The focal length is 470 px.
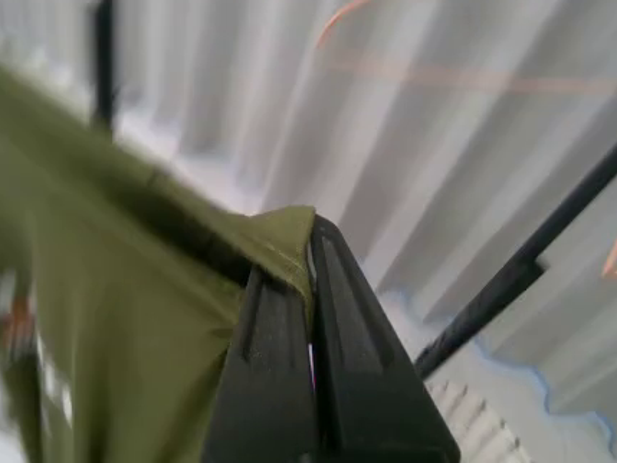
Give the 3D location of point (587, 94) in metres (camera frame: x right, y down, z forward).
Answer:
(0.552, -0.274, 0.984)

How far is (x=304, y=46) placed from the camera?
125.5 centimetres

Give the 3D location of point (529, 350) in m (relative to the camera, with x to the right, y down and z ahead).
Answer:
(0.618, 0.334, 1.365)

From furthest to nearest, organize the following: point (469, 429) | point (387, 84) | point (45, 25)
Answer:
point (45, 25), point (387, 84), point (469, 429)

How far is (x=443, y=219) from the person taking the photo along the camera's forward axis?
126.8 cm

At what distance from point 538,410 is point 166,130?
4.931ft

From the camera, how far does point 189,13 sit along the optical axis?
1.340m

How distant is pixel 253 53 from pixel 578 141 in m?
0.844

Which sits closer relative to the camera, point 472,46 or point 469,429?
point 469,429

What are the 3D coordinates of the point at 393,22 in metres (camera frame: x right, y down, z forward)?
(0.194, -0.489, 1.113)

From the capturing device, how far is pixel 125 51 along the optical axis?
158.1cm

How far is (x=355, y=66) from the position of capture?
1.215m

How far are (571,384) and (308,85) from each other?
42.21 inches

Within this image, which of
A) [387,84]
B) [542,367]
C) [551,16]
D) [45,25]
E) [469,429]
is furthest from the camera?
[45,25]

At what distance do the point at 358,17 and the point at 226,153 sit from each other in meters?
0.648

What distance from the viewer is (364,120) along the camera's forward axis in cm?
127.2

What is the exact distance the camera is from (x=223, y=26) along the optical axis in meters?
1.348

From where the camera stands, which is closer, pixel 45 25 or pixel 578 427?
pixel 578 427

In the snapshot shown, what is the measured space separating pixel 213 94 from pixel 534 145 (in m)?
0.943

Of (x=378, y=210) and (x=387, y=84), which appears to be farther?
(x=378, y=210)

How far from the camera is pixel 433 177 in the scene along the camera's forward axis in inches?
47.82

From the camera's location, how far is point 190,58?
4.608 ft

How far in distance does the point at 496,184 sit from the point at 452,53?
12.78 inches
